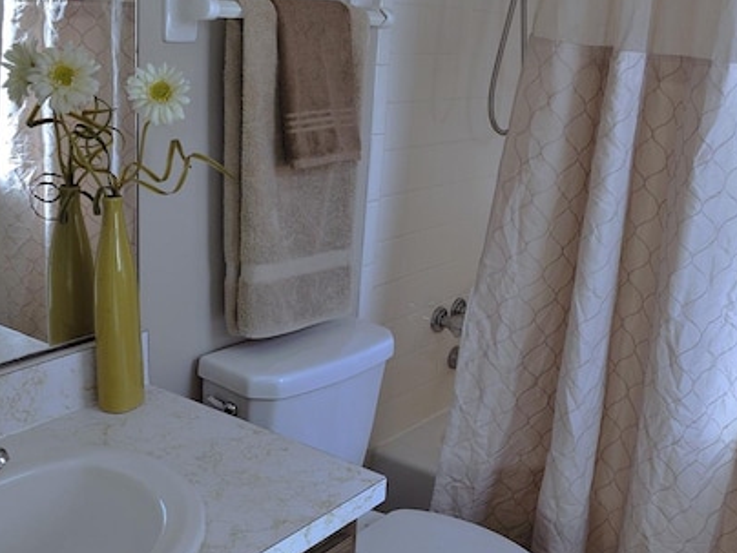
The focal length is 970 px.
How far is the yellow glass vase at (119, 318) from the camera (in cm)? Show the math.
Edge pixels: (114, 196), (121, 414)
True span ≈ 33.5 cm
Apparent span = √((121 - 114)² + (414 - 196)²) = 218 px
Distance from the camera = focal length × true span / apparent span = 970 × 33.5 / 218 = 149.1 cm
